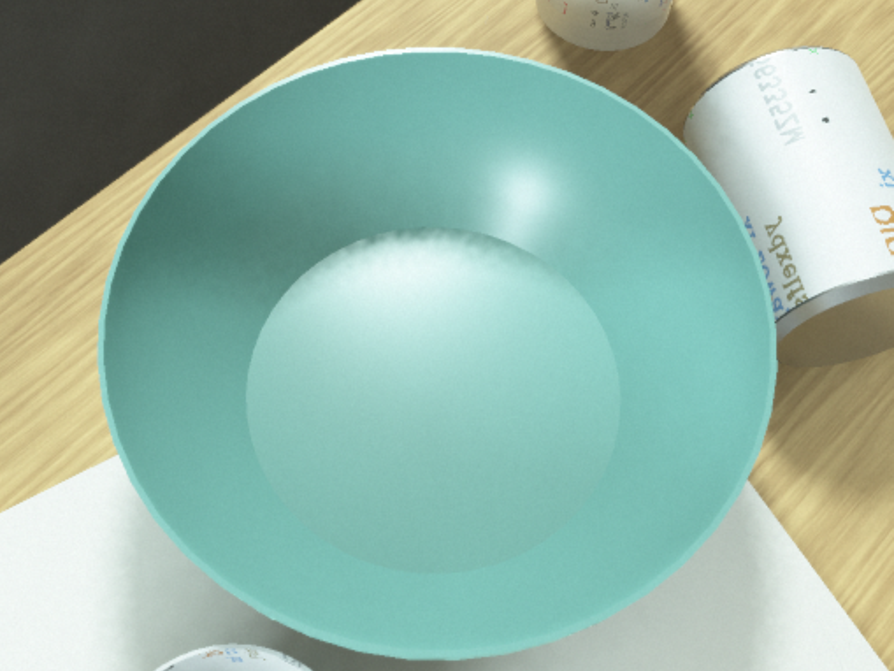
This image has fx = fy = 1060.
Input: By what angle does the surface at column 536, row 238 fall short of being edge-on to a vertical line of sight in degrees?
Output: 46 deg
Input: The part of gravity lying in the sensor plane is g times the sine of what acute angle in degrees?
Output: 26 deg
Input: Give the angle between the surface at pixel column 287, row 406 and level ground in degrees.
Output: 0 deg
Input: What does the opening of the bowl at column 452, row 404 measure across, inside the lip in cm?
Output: 22.4 centimeters
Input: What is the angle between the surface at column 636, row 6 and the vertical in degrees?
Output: 0 deg
